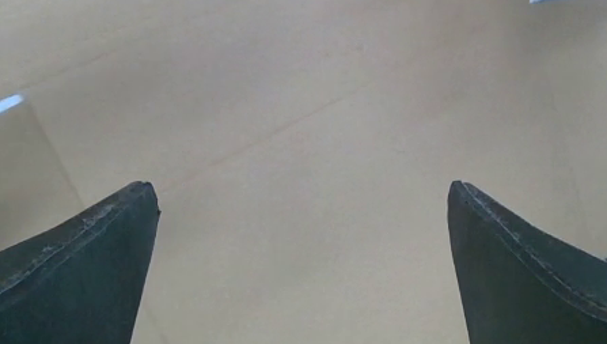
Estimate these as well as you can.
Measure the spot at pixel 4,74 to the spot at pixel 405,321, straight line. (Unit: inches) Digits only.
9.0
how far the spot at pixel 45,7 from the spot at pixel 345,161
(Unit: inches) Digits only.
5.8
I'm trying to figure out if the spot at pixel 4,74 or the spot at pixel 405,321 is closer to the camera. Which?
spot at pixel 4,74
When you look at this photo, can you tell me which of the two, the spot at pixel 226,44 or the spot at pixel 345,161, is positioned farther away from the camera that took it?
spot at pixel 345,161
